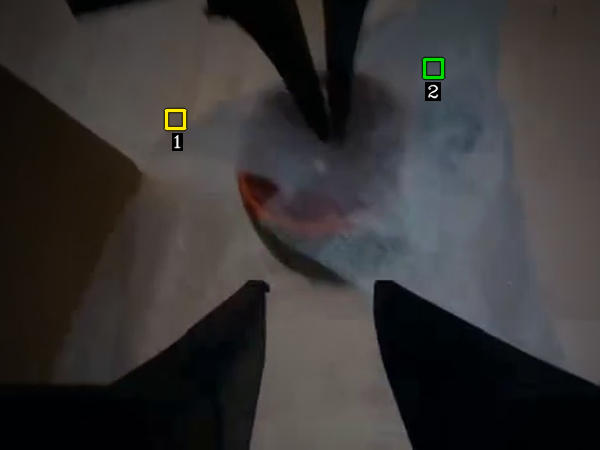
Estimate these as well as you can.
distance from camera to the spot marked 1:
13.7 inches
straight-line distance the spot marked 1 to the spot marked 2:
8.4 inches
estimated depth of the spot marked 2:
12.1 inches
